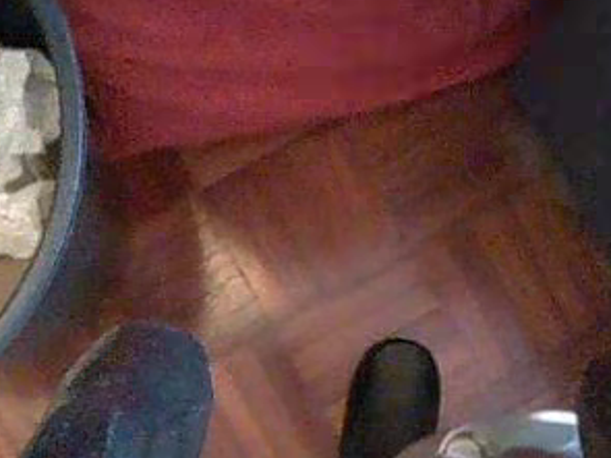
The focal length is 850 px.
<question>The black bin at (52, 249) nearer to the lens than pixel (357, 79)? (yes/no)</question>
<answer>yes</answer>
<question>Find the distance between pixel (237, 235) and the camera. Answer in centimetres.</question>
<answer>Roughly 67.5 centimetres from the viewpoint.</answer>
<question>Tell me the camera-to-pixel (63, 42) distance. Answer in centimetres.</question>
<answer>40.5 centimetres or so.</answer>
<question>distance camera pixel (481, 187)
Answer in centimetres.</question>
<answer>Approximately 68.2 centimetres.</answer>
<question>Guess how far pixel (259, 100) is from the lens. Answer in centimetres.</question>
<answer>That's 54.8 centimetres.</answer>
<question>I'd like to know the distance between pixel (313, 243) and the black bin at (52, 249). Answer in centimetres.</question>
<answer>Straight line: 28.9 centimetres.</answer>
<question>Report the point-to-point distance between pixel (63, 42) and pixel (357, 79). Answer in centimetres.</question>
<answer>approx 21.2 centimetres</answer>
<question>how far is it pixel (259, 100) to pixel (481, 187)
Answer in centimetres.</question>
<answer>It comes to 22.2 centimetres.</answer>
